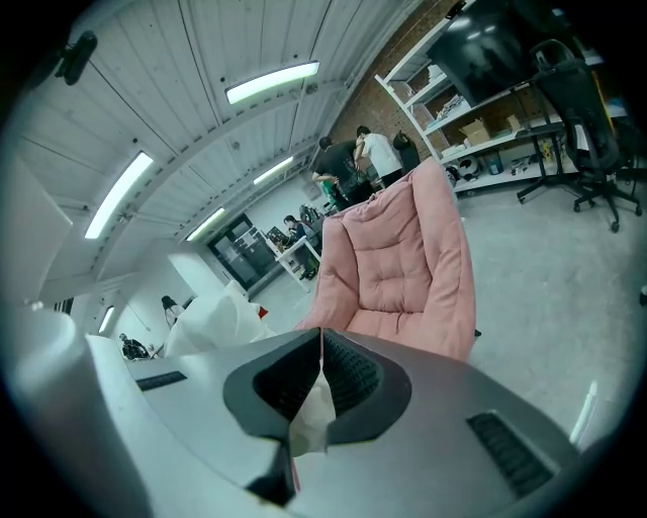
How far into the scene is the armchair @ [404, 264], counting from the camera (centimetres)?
56
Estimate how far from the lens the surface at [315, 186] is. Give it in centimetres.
471
